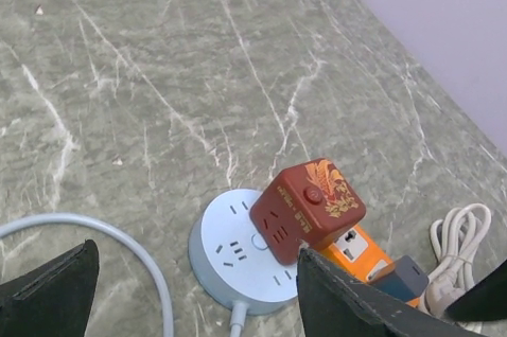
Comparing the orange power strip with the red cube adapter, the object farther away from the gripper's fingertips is the orange power strip.
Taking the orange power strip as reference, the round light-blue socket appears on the left side in the photo.
